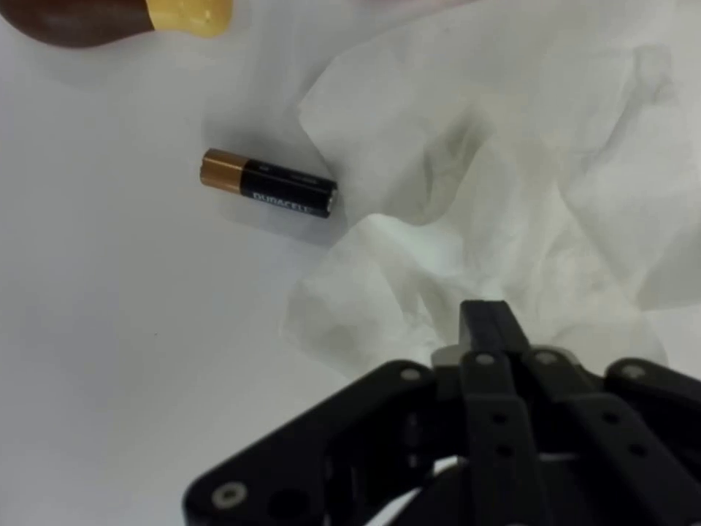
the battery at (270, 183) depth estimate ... 7 inches
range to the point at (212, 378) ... 9 inches
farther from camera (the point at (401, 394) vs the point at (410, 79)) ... the point at (410, 79)
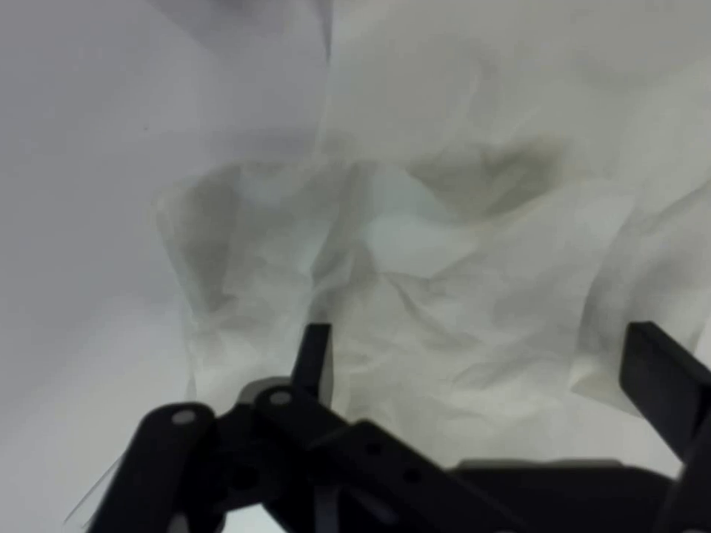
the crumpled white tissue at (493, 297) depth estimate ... 6 inches
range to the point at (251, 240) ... 6 inches
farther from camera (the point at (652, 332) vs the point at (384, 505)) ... the point at (652, 332)
